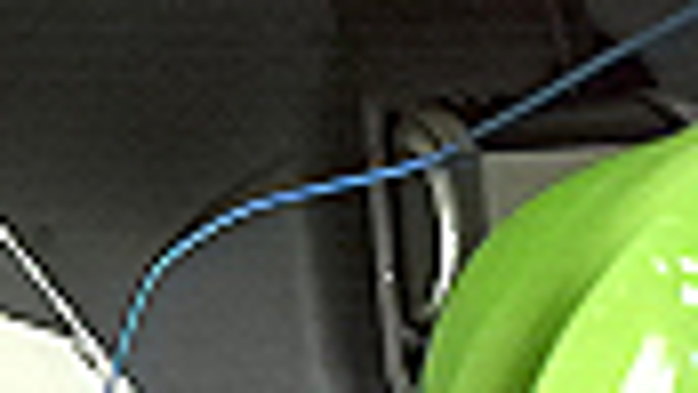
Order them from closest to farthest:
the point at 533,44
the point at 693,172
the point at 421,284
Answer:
1. the point at 693,172
2. the point at 421,284
3. the point at 533,44

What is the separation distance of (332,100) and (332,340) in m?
0.133

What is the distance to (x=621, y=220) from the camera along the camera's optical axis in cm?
14.1

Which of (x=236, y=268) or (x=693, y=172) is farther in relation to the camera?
(x=236, y=268)

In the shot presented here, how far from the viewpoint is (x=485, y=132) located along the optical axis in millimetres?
364

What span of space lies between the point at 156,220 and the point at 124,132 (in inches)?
2.05

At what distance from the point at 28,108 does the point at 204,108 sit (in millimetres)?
95

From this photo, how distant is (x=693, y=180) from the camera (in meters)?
0.137

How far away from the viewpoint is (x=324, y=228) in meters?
0.404

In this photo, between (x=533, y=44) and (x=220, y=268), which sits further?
(x=533, y=44)

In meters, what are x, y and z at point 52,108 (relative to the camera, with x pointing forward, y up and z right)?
(0.382, 0.048, -0.162)

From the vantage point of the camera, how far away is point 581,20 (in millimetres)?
515

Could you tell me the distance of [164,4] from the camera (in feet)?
1.329

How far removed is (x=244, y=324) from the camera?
39.4cm

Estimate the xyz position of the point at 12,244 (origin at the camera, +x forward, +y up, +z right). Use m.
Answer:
(0.367, -0.025, -0.174)

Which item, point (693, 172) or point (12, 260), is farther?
point (12, 260)

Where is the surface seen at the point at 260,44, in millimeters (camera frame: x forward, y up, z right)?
(417, 89, -52)

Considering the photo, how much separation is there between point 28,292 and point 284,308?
0.157m

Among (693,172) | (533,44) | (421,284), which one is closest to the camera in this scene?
(693,172)

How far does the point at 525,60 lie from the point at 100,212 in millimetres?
308

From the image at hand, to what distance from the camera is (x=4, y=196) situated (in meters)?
0.371

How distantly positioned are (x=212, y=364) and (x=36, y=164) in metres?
0.142

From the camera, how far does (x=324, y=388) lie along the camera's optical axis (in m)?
0.404
